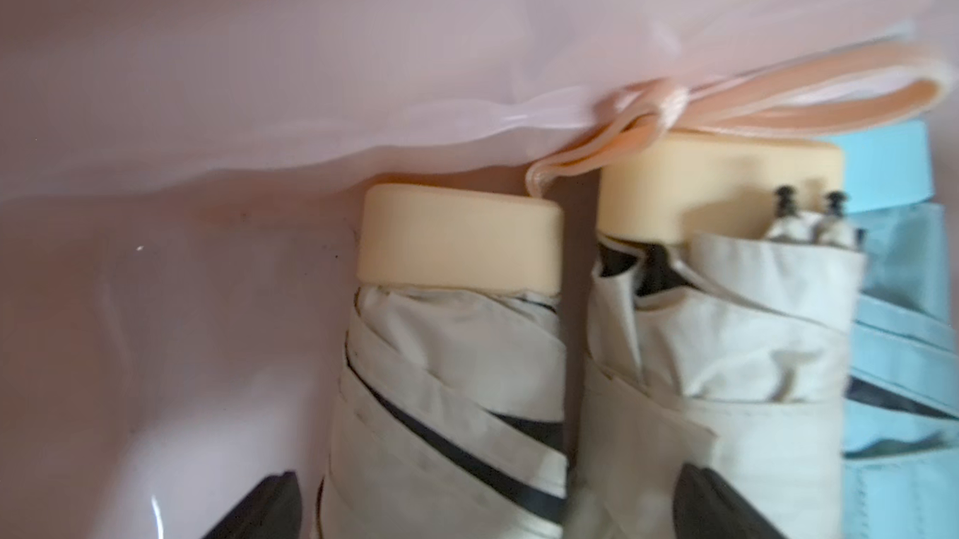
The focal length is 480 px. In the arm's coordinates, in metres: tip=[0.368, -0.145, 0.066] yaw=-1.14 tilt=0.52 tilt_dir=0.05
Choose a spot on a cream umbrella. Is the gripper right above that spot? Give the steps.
Cream umbrella: pixel (455, 395)
Going straight down, the gripper lands at: (480, 468)
Offset right in the picture ≈ -0.004 m
Offset up in the picture ≈ 0.014 m
Picture right, in the arm's axes = (cos(yaw), sin(yaw)) = (cos(-1.14), sin(-1.14)) = (0.418, -0.909)
Picture up, in the arm's axes = (-sin(yaw), cos(yaw)) = (0.909, 0.418)
Move = offset right × picture right + offset up × picture up = -0.004 × (0.418, -0.909) + 0.014 × (0.909, 0.418) = (0.011, 0.009) m
Target = tip + move = (0.368, -0.145) + (0.011, 0.009) = (0.379, -0.136) m
Length of the move = √(0.011² + 0.009²) = 0.014 m
Lined up (within 0.02 m)? 0.014 < 0.02, so yes
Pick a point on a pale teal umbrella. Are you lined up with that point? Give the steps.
Pale teal umbrella: pixel (900, 410)
Going straight down, the gripper lands at: (480, 468)
Offset right in the picture ≈ 0.118 m
Offset up in the picture ≈ 0.002 m
Picture right, in the arm's axes = (cos(yaw), sin(yaw)) = (cos(-1.14), sin(-1.14)) = (0.418, -0.909)
Picture up, in the arm's axes = (-sin(yaw), cos(yaw)) = (0.909, 0.418)
Move = offset right × picture right + offset up × picture up = 0.118 × (0.418, -0.909) + 0.002 × (0.909, 0.418) = (0.051, -0.106) m
Target = tip + move = (0.368, -0.145) + (0.051, -0.106) = (0.419, -0.251) m
Length of the move = √(0.051² + (-0.106)²) = 0.118 m
Lined up (within 0.02 m)? 0.118 ≥ 0.02, so no
